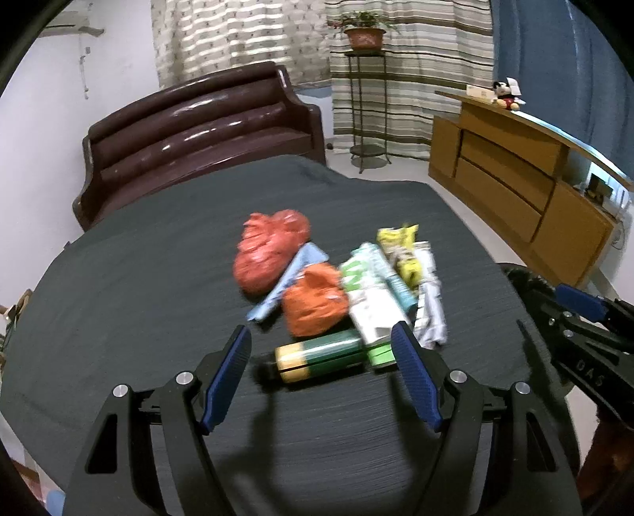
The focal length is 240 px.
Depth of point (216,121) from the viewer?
I'd say 1527 mm.
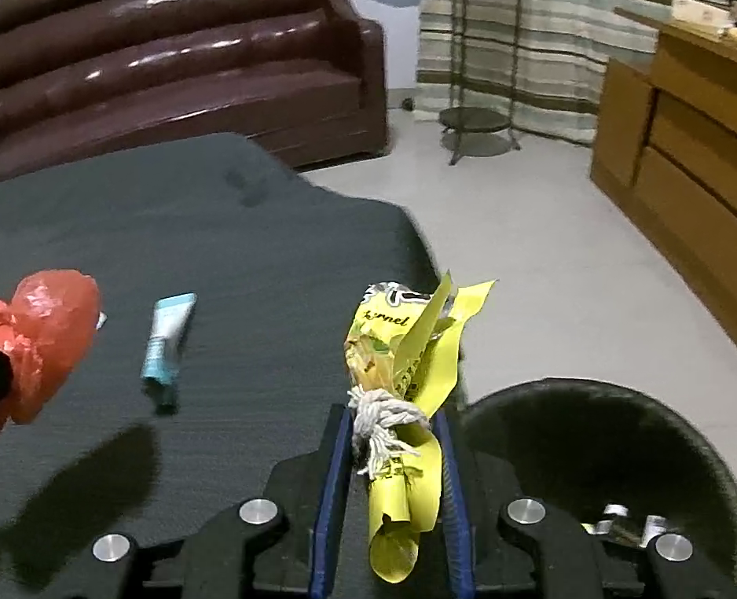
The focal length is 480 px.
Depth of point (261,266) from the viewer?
I'd say 293 mm.
